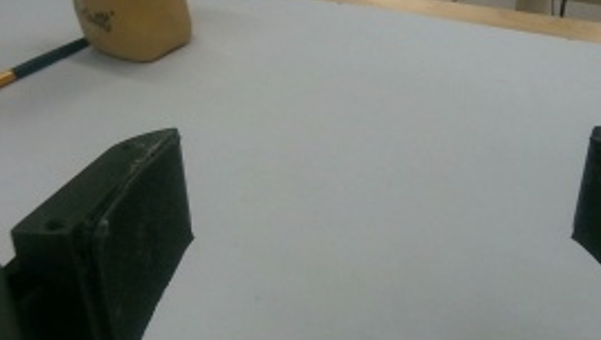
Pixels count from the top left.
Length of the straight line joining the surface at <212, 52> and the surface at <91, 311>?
33 cm
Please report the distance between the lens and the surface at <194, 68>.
37 cm
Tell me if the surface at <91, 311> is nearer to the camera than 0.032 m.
no
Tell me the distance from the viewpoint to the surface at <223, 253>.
22 cm
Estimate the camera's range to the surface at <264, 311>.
19 cm
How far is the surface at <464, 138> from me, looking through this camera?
27 cm
